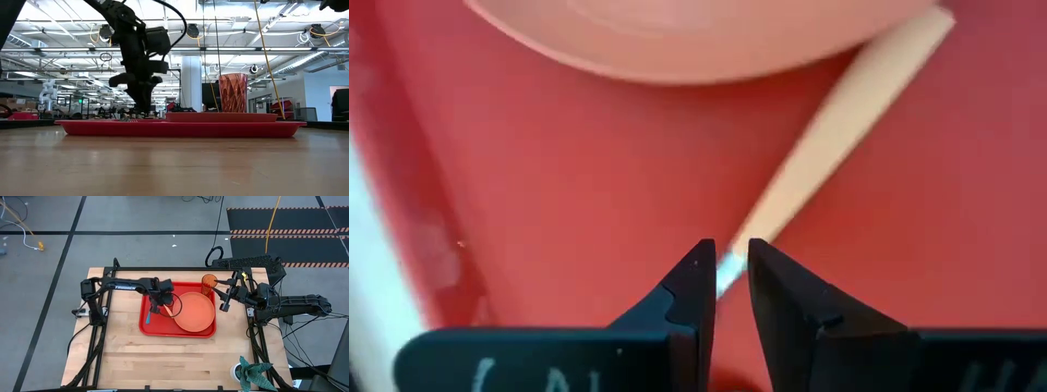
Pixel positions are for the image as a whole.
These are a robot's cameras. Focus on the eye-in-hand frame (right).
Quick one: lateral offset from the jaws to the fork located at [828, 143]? right by 3.8cm
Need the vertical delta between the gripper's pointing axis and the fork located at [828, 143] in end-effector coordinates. up by 3.0cm
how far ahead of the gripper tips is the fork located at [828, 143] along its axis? 3.5cm
